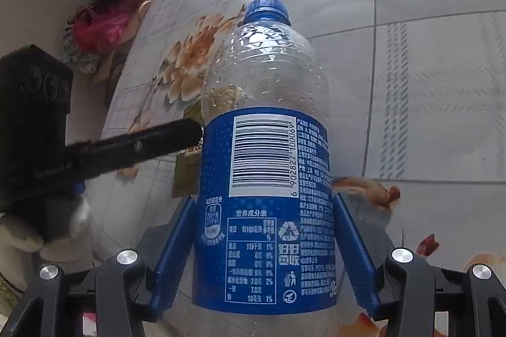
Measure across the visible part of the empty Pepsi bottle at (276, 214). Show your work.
Physical span ≈ 5.1 cm
Endpoints: (199, 210), (332, 218)
Apparent span = sqrt((332 - 199)^2 + (218 - 210)^2) = 133 px
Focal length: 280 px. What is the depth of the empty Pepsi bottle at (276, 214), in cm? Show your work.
Distance from the camera = focal length * physical span / apparent span = 280 * 5.1 / 133 = 10.7 cm
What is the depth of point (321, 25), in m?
0.201
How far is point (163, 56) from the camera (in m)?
0.363
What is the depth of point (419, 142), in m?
0.130
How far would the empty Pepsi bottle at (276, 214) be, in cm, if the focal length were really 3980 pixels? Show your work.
Distance from the camera = focal length * physical span / apparent span = 3980 * 5.1 / 133 = 152.6 cm
